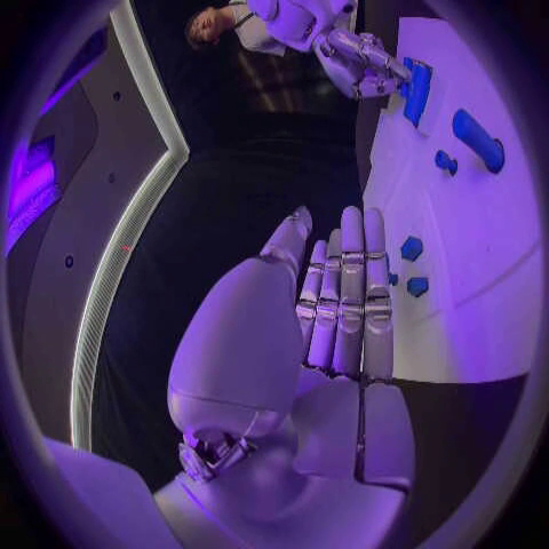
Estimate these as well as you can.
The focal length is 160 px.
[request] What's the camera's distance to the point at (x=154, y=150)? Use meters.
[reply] 1.00 m
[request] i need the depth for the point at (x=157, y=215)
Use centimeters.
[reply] 109 cm
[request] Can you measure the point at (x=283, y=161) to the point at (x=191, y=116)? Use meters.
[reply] 1.00 m
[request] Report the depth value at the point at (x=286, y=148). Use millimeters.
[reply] 951 mm
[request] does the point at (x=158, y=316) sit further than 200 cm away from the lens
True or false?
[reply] False
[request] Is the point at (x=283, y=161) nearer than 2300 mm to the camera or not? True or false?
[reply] True
